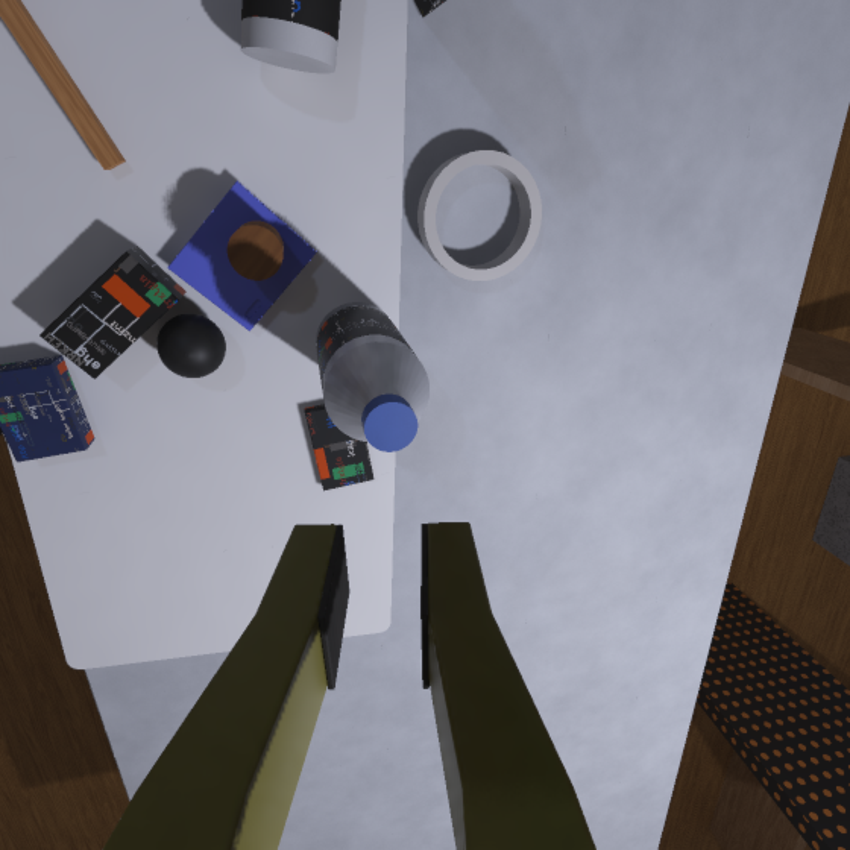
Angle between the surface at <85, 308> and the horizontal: 0 degrees
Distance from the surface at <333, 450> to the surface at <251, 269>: 17.3 centimeters
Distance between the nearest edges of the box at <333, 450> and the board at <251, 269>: 8.0 centimeters
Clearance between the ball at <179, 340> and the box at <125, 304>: 0.5 centimeters
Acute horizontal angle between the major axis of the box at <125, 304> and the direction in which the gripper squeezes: 38 degrees
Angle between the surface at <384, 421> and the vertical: 90 degrees
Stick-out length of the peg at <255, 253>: 4.2 centimeters
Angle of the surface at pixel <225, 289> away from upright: 90 degrees
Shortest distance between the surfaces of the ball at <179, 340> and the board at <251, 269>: 1.1 centimeters
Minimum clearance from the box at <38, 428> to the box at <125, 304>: 1.6 centimeters
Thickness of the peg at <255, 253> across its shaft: 3.5 centimeters
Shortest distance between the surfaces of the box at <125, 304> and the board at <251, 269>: 0.6 centimeters
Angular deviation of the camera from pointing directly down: 27 degrees
